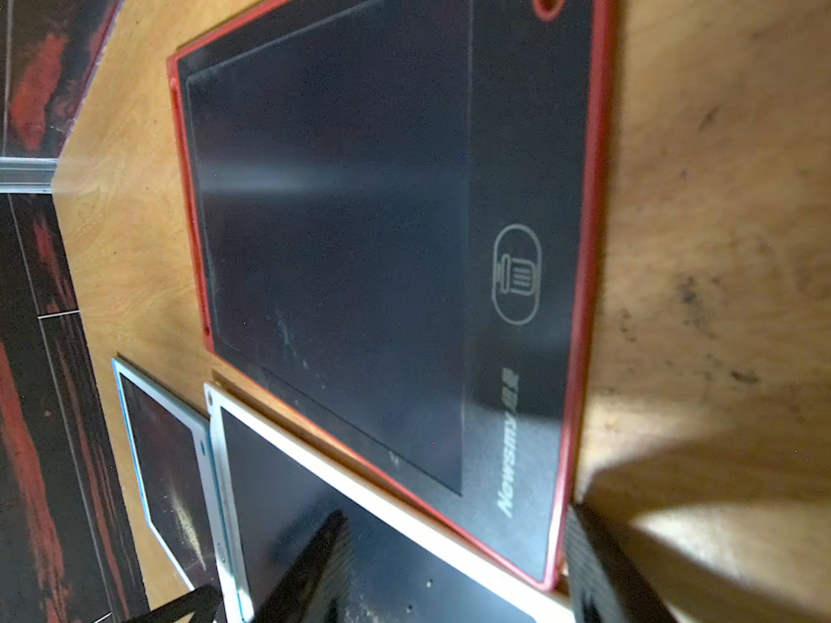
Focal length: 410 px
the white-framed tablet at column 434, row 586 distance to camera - 13 centimetres
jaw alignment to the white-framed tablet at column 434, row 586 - 0 centimetres to the left, then 5 centimetres down
